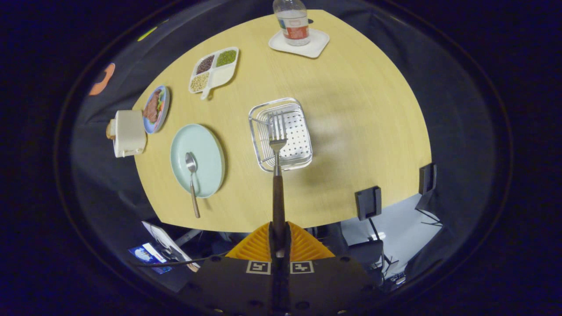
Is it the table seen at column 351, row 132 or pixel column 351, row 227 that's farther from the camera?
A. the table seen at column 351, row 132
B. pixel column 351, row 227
B
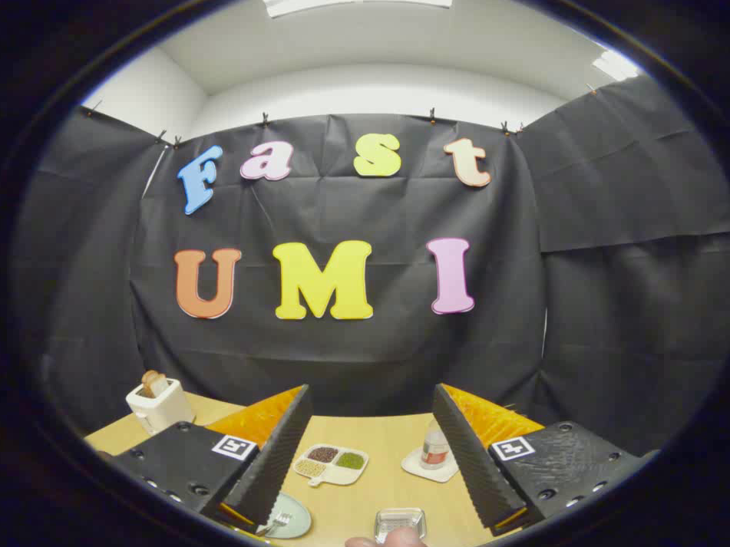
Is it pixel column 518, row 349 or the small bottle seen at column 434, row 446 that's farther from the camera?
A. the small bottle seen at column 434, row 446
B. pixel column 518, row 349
B
